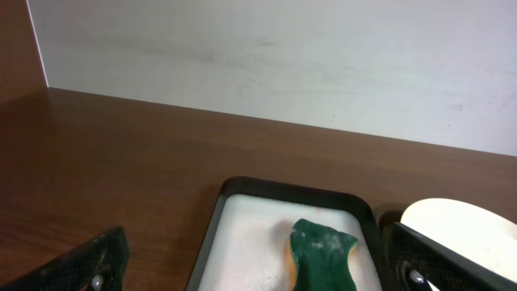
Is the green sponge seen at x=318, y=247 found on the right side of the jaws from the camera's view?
Yep.

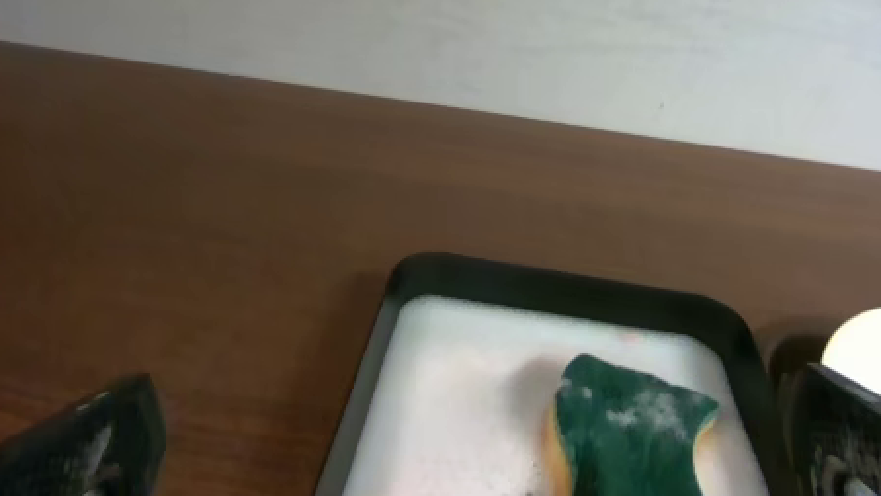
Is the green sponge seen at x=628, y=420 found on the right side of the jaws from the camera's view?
Yep.

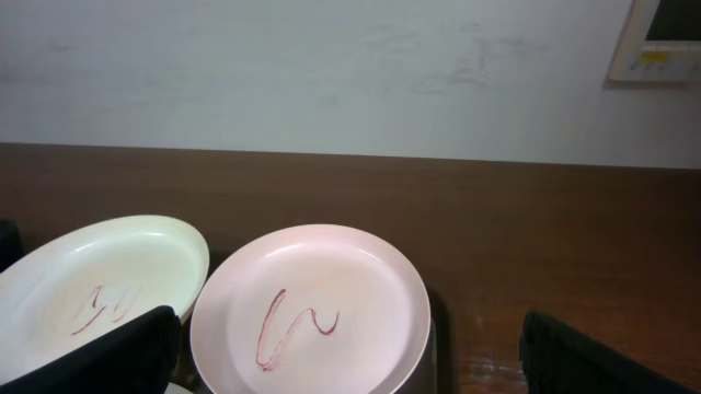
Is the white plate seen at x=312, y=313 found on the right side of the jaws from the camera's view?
Nope.

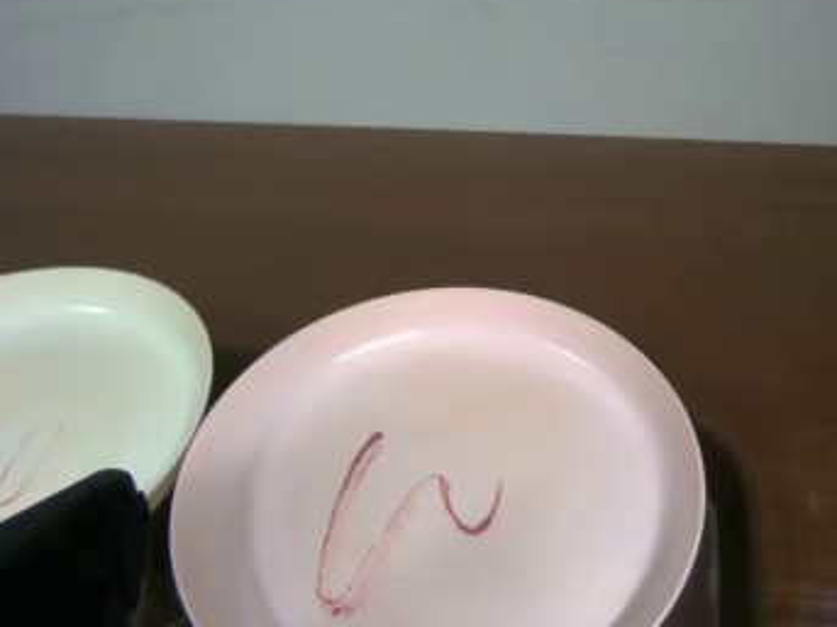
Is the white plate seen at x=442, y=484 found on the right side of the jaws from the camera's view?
Nope.

